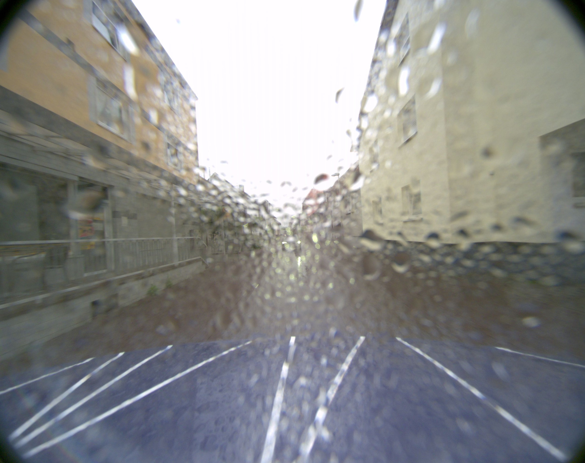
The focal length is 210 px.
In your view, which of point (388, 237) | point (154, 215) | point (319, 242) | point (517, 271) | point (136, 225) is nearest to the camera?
point (517, 271)

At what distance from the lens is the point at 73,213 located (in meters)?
5.08

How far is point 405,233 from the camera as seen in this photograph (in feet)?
24.9

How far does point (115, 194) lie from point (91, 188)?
58 cm

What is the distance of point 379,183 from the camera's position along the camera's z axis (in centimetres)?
958

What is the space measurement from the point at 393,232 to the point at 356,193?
22.3 feet

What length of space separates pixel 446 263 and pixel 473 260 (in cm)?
59

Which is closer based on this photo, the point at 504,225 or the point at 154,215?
the point at 504,225

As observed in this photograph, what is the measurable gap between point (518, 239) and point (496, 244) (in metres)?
0.53

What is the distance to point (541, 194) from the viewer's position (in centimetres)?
429

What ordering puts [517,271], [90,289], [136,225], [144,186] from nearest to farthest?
[90,289], [517,271], [144,186], [136,225]

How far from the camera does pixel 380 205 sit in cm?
1068

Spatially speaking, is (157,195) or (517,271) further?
(157,195)

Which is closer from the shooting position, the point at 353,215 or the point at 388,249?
the point at 388,249

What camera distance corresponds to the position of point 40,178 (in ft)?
14.1

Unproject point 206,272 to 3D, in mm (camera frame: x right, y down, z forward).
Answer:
(-3711, 1641, 8754)

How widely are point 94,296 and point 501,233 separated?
9.21m

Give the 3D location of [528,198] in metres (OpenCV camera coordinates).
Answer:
(5.17, -0.77, 4.51)

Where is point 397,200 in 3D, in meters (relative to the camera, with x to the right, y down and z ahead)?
(4.08, -1.30, 8.08)

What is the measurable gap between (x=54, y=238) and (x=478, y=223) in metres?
10.4

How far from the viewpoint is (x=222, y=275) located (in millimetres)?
8451

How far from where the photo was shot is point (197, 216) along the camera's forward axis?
11.5 meters

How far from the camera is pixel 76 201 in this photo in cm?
515
